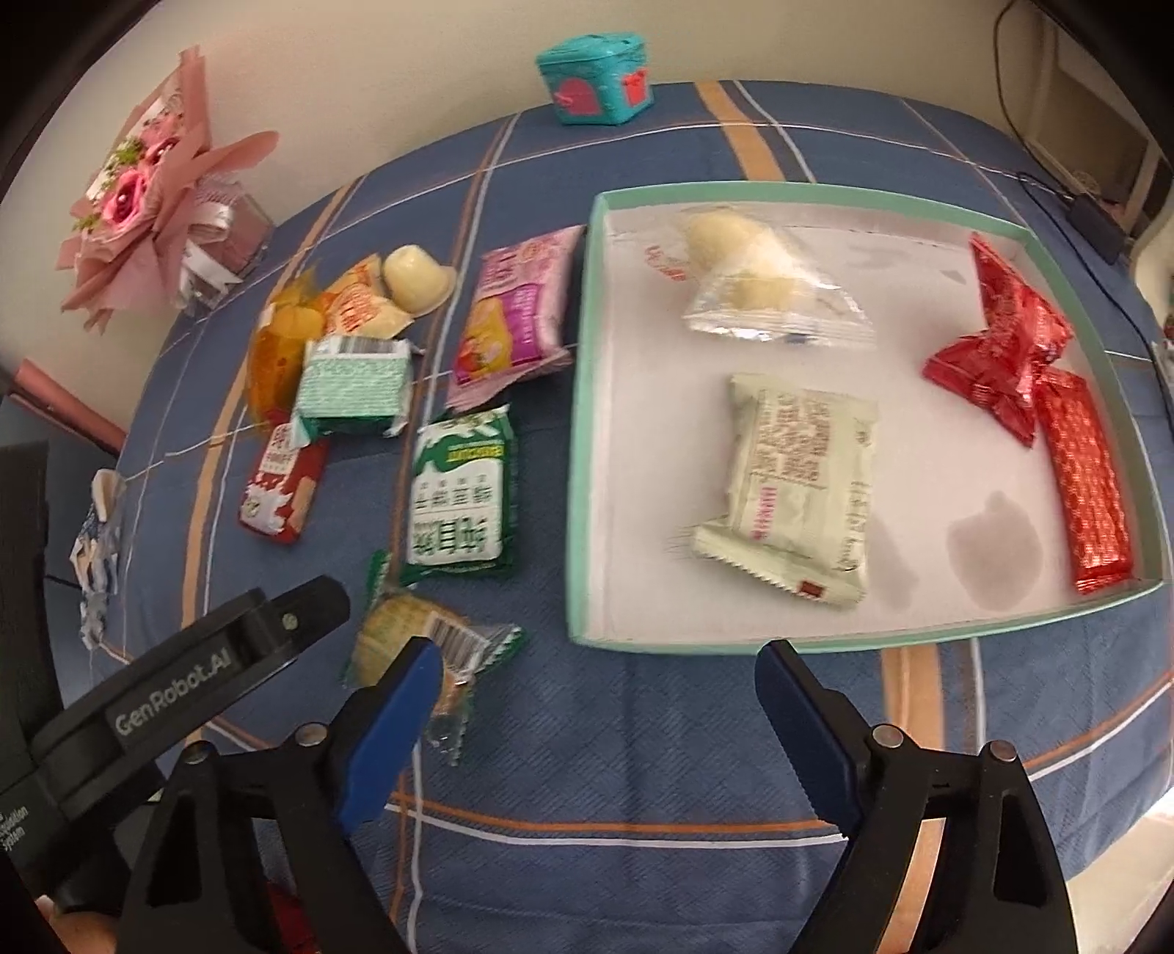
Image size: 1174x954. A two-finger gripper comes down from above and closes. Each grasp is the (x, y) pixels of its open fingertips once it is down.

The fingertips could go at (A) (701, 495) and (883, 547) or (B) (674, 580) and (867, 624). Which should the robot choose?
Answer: A

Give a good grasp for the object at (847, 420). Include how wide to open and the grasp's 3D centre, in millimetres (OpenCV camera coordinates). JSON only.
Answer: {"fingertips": [[704, 460], [888, 503]], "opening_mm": 76, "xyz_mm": [77, -14, 158]}

